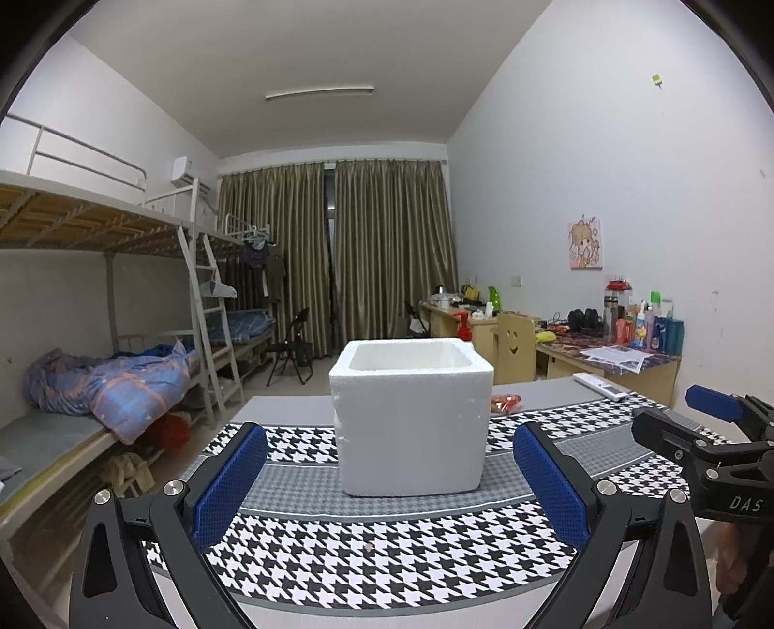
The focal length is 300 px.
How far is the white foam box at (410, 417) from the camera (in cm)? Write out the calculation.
True size ≈ 16.7 cm
Opposite edges: (334, 419), (489, 415)
Size in pixels = √((489 - 334)² + (419 - 415)²) = 155 px
Depth = focal length × true size / size in pixels = 300 × 16.7 / 155 = 32.3 cm
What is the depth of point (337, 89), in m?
2.281
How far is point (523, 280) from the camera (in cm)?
226.0
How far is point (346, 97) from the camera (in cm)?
250.7
